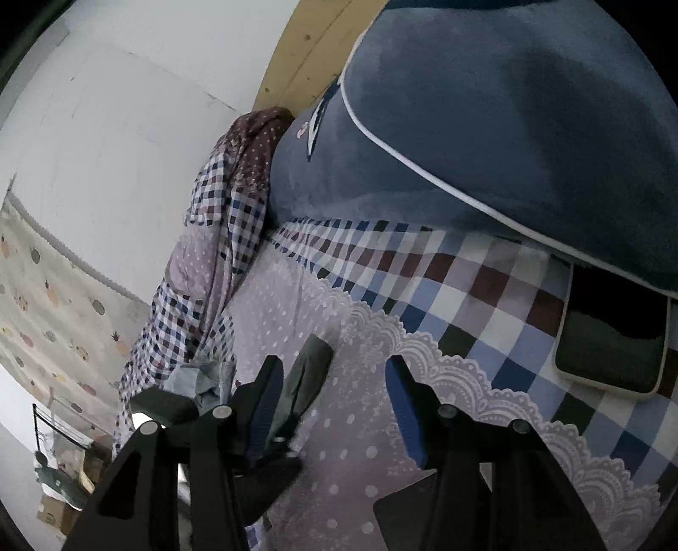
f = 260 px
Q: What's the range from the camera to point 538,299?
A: roughly 12.9 cm
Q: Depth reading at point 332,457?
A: roughly 19.8 cm
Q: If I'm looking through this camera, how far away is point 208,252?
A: roughly 72.3 cm
